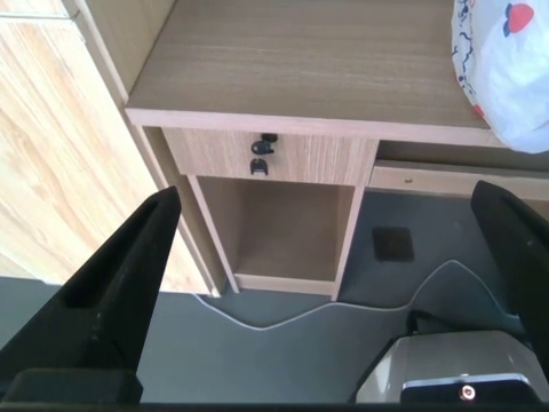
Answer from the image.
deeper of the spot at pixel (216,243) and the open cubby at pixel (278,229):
open cubby at pixel (278,229)
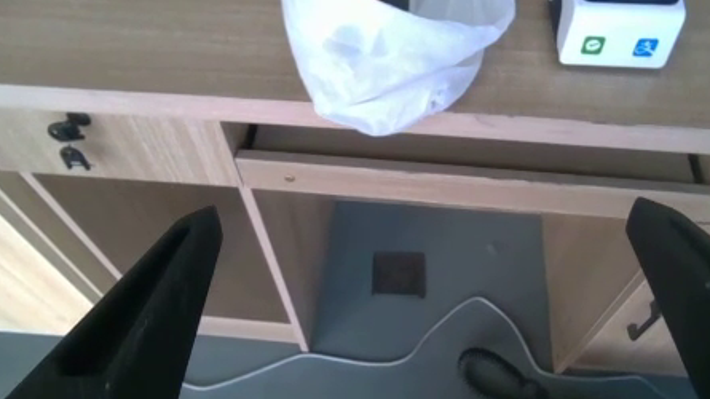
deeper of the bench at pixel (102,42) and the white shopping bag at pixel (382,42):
bench
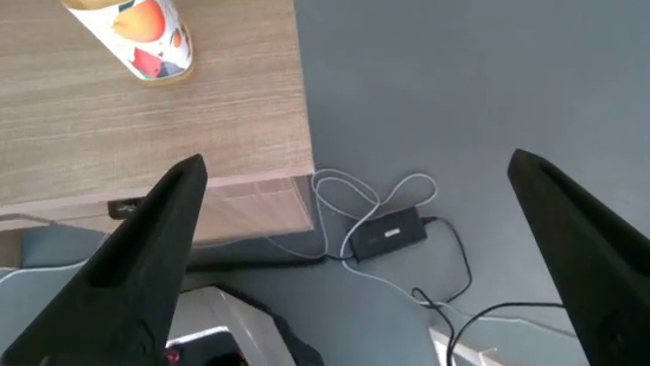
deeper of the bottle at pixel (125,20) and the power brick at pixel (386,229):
power brick
